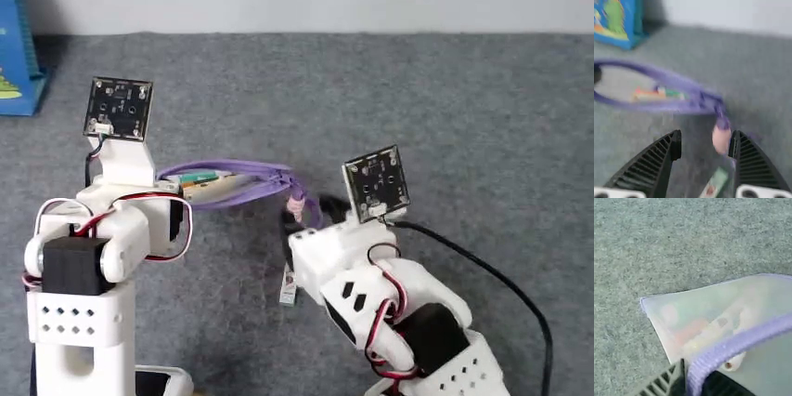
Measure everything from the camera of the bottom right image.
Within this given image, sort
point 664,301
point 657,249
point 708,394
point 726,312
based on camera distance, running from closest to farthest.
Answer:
point 708,394 → point 726,312 → point 664,301 → point 657,249

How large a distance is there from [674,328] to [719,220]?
13.8cm

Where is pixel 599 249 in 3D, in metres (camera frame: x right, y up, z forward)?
(-0.101, 0.051, 0.348)

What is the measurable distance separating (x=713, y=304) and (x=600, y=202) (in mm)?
187

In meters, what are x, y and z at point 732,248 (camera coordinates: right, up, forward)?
(0.043, 0.052, 0.337)

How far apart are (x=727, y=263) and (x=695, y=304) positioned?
6.2 cm

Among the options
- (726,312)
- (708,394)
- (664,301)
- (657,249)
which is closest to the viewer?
(708,394)

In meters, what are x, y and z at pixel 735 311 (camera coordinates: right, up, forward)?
(0.039, -0.013, 0.287)

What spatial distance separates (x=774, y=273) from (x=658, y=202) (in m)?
0.156

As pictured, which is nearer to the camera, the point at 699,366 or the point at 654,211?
the point at 699,366

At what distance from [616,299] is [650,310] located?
0.038 meters

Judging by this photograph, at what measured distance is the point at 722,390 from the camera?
0.107m

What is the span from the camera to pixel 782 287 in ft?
0.982

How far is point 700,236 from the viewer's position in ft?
1.134

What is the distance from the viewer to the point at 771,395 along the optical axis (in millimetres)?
257

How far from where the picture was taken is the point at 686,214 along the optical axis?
0.358m

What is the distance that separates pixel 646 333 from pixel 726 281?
0.098 meters

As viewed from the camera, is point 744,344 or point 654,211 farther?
point 654,211

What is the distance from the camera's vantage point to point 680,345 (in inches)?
11.00

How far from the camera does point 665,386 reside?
109mm

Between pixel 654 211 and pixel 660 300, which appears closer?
pixel 660 300

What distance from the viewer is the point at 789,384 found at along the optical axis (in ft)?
0.857

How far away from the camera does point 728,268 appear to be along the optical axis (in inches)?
12.92
